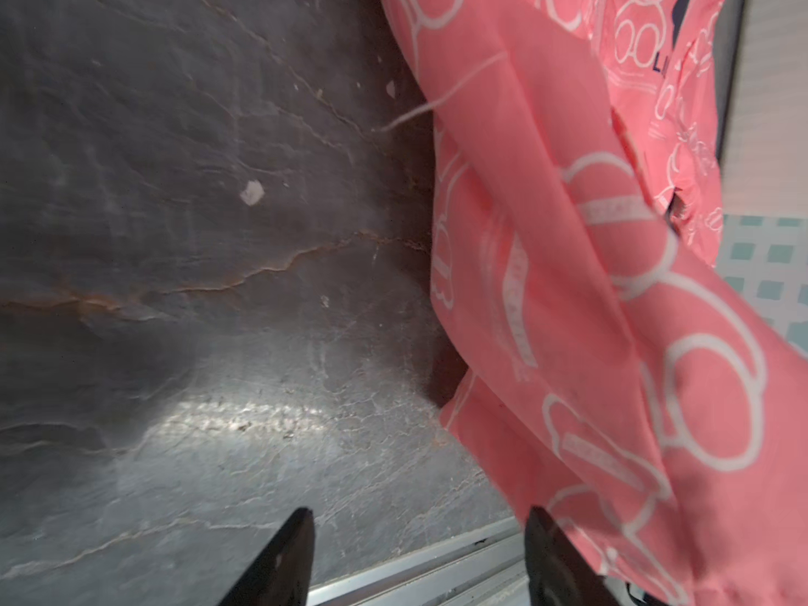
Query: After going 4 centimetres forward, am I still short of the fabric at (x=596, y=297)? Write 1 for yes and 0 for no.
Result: 0
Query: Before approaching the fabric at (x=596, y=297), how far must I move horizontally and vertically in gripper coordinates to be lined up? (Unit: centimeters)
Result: 4.7 centimetres right; 5.0 centimetres up
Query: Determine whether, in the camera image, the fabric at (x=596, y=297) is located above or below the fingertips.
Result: above
